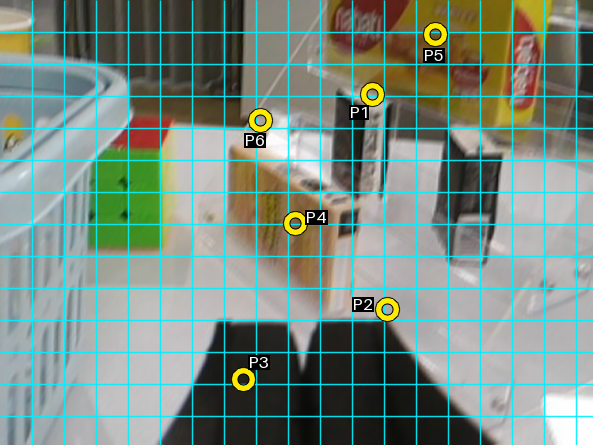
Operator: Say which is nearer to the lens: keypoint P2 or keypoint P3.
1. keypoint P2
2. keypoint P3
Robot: 2
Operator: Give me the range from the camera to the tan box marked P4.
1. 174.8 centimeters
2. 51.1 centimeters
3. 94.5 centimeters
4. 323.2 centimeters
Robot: 2
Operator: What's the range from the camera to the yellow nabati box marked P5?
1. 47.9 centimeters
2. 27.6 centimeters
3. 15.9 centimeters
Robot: 1
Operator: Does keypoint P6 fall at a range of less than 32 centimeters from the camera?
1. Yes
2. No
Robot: 2
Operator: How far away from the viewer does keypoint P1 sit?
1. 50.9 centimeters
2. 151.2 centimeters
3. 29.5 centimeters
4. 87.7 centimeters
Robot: 1
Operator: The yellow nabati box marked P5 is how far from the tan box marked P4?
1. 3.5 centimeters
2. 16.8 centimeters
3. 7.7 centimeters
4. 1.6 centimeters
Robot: 2
